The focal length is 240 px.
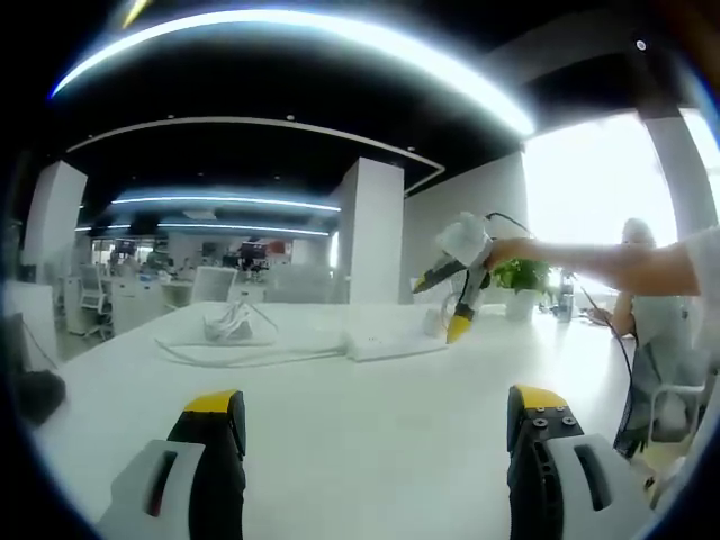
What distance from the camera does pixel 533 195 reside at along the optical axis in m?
1.893

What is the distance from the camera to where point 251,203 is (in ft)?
12.900

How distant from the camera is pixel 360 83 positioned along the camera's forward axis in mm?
1630

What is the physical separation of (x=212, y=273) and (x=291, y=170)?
2.452m

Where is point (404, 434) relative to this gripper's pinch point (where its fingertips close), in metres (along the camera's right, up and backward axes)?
(0.033, -0.081, -0.050)

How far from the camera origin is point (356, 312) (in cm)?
84.5

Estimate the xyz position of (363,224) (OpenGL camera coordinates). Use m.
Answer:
(-0.070, 0.719, -2.884)

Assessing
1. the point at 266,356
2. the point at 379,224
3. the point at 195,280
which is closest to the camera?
the point at 266,356

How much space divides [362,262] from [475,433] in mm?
2783

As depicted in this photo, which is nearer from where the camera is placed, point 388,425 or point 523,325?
point 388,425

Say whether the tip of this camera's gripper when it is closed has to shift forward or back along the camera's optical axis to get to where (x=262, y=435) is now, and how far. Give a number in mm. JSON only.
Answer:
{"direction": "forward", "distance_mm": 27}

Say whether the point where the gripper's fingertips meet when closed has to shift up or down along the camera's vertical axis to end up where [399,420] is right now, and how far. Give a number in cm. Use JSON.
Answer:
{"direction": "down", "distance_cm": 8.1}

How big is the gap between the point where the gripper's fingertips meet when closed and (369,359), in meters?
0.245

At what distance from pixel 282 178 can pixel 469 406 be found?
4073mm

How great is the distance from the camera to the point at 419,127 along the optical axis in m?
2.165

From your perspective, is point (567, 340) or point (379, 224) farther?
point (379, 224)

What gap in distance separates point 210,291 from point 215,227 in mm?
3181

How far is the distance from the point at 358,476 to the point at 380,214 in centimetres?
302.0

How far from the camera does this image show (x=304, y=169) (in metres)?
3.272

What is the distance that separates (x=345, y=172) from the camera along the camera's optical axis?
335.7cm

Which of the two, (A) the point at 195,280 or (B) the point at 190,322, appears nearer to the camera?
(B) the point at 190,322

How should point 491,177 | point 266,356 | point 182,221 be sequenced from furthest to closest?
point 182,221 → point 491,177 → point 266,356

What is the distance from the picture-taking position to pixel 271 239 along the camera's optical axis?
4.347 metres

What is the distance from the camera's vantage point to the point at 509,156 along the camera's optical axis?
2.058 meters

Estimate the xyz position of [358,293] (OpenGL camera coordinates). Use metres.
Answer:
(-0.139, -0.127, -2.916)

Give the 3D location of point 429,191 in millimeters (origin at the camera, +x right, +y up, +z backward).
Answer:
(886, 1353, -3290)

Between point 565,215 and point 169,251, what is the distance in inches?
240.62
